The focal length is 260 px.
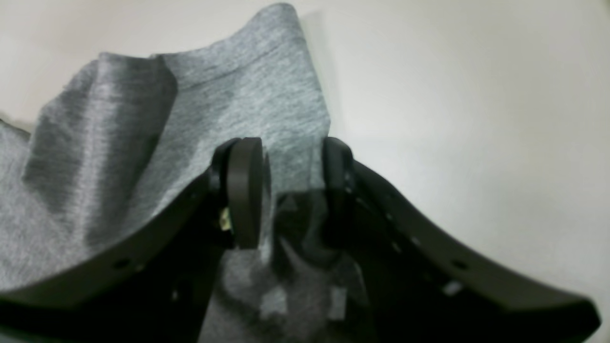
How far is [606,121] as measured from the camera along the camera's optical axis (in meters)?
0.095

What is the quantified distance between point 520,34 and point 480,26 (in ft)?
0.051

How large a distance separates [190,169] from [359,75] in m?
0.085

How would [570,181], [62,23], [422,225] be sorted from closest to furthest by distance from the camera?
[422,225], [570,181], [62,23]

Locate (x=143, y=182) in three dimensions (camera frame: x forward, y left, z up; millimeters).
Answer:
(120, 74, -5)

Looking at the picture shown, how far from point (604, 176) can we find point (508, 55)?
5.7cm

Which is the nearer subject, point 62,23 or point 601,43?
point 601,43

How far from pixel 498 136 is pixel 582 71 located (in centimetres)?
3.9

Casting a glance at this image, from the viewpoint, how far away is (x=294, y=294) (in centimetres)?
9.9

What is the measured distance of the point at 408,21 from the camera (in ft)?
0.363

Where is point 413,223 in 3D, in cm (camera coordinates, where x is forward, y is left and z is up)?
(6.5, -2.7, -1.3)

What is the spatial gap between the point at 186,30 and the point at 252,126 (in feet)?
0.214

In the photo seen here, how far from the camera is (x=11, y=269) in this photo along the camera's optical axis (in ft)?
0.437

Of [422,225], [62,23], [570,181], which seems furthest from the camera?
[62,23]

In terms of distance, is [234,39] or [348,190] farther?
[234,39]

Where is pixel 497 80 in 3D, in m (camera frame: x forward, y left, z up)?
(0.103, -0.076, 0.036)

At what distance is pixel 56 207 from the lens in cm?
12.2

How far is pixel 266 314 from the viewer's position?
10.2cm

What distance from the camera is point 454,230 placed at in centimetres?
10.1

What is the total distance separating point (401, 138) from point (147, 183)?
114 millimetres

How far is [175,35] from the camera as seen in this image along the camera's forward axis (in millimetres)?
130

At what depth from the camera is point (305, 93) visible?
10.8cm

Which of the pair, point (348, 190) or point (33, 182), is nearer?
point (348, 190)
